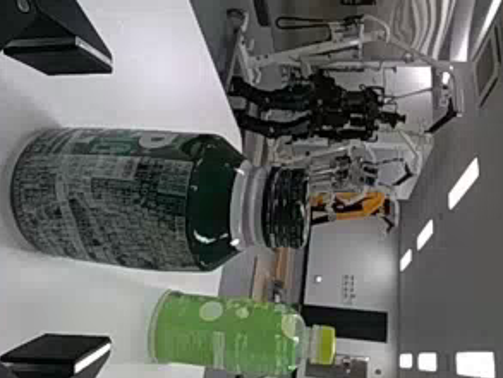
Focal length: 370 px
Would you say the dark bottle near (109, 198) or the yellow-capped bottle near (225, 334) is farther from the camera?
Answer:
the yellow-capped bottle
How much does the yellow-capped bottle near (225, 334) measure along its longest side in cm? Roughly is fine.
Answer:
15 centimetres
For a two-finger grasp, how wide is the yellow-capped bottle near (225, 334) in cm? Roughly is fine.
Answer:
6 centimetres
